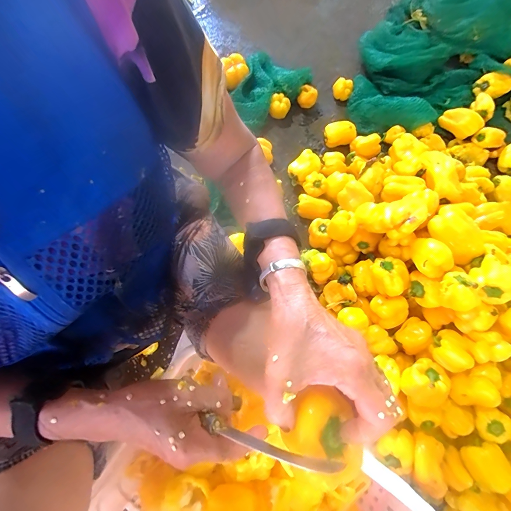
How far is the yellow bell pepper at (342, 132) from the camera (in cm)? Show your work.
Edge pixels: (323, 134), (357, 134)
Actual size ≈ 10.2 cm
Size in pixels = 357 − 323 = 34 px
Focal length ≈ 290 px
Distance from the camera = focal length × actual size / size in pixels = 290 × 10.2 / 34 = 87.0 cm
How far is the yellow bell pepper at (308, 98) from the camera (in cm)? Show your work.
Edge pixels: (307, 84), (307, 109)
Actual size ≈ 8.0 cm
Size in pixels = 109 − 84 = 25 px
Distance from the camera = focal length × actual size / size in pixels = 290 × 8.0 / 25 = 92.8 cm
